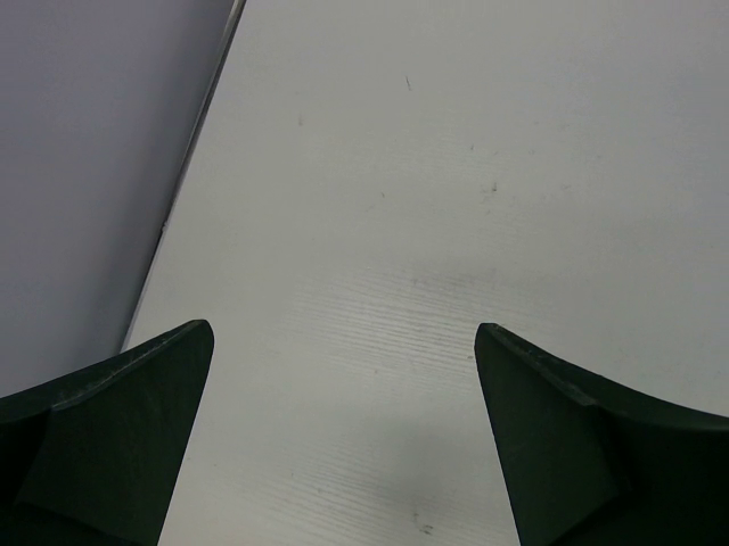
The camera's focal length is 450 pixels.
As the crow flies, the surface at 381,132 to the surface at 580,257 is 0.204 m.
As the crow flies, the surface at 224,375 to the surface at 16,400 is 0.303 m.
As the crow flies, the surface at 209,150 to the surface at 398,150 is 0.185 m.
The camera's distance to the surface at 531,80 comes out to 0.400 m.
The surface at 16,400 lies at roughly 0.081 m from the camera.
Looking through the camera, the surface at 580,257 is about 0.354 m away.
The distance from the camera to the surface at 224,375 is 0.374 m.
